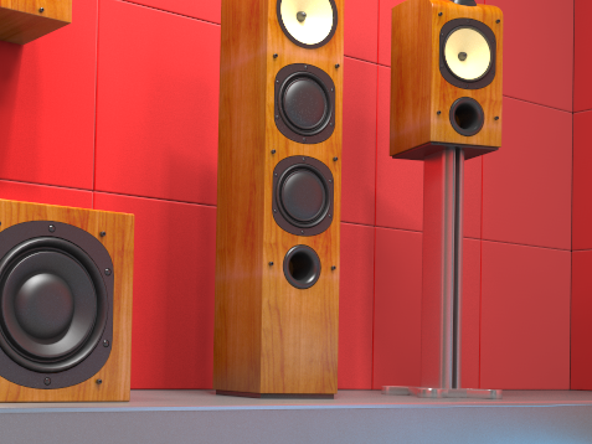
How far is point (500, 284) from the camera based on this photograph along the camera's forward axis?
12.4 feet

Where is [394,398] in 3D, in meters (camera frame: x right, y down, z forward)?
(0.23, 0.42, 2.63)

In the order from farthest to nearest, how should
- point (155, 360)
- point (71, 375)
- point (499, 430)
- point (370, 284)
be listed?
point (370, 284)
point (155, 360)
point (499, 430)
point (71, 375)

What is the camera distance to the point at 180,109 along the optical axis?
9.69ft

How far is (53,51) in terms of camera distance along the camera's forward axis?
8.89 ft

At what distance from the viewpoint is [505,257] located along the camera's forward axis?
3.82 metres

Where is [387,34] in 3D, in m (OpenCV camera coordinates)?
(0.28, -0.58, 3.51)

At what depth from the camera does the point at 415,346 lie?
3487mm

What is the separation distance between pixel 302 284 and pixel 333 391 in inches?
10.1

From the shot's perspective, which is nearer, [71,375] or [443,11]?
[71,375]

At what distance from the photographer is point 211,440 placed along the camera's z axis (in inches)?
76.9

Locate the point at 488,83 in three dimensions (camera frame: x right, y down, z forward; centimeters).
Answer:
(49, -35, 290)

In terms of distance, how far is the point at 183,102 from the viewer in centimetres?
296

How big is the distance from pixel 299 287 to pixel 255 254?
0.41 ft

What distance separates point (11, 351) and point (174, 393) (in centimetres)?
75

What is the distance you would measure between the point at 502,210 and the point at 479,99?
3.27ft

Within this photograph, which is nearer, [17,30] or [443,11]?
[17,30]

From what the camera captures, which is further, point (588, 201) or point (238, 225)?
point (588, 201)

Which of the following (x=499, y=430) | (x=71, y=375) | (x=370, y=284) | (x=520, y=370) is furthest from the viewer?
(x=520, y=370)

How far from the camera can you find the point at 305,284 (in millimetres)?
2484

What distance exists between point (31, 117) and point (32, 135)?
0.15 ft

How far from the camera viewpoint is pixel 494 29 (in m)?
2.93

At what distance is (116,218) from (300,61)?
684 mm
